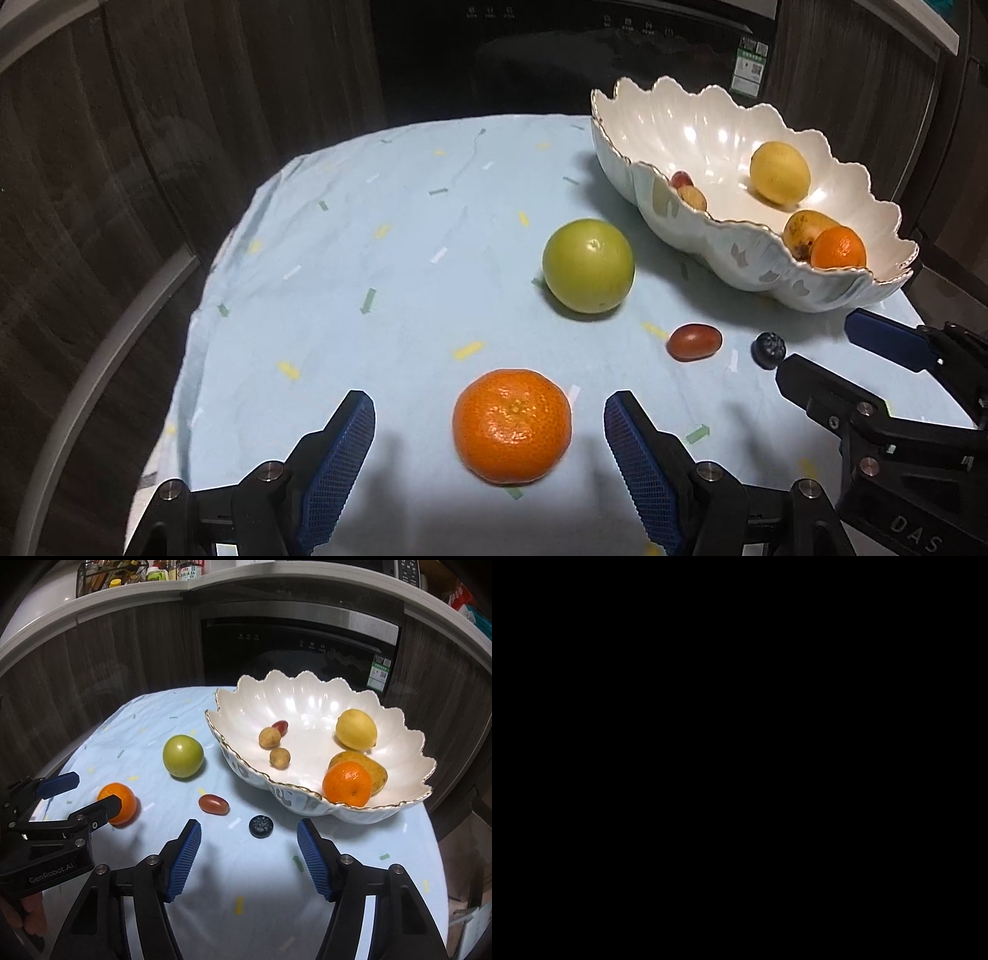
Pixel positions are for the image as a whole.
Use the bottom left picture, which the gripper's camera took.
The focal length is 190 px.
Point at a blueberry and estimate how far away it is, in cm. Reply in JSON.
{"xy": [260, 826], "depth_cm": 16.3}
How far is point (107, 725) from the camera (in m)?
0.29
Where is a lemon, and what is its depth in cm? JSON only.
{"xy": [356, 728], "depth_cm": 21.3}
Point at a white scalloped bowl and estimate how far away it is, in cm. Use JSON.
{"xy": [311, 704], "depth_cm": 29.8}
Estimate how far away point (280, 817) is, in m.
0.18
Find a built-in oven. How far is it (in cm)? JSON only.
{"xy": [301, 642], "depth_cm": 38.4}
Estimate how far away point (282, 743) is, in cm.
25.0
